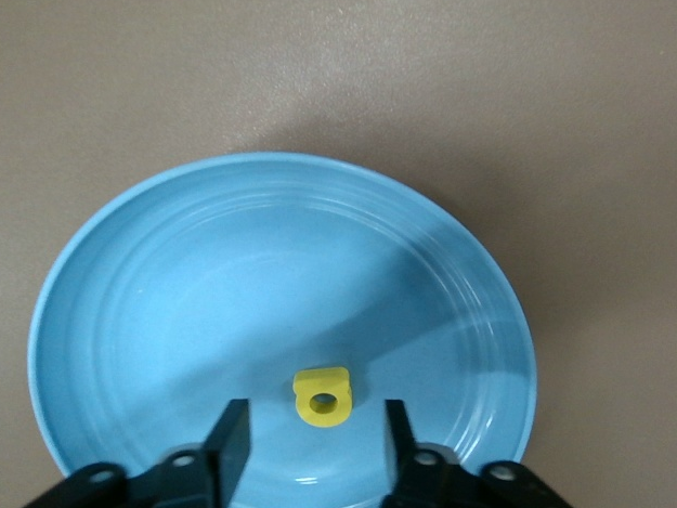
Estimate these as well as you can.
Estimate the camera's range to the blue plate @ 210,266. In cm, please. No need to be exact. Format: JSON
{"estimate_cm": 17}
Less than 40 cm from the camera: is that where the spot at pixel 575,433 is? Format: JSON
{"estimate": true}
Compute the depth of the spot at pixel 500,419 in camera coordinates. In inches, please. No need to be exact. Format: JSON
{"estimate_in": 7}
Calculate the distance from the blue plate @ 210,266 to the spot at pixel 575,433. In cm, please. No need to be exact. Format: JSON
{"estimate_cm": 18}
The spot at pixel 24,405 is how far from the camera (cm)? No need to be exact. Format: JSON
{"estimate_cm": 20}
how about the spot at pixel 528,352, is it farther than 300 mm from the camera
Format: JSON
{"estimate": false}
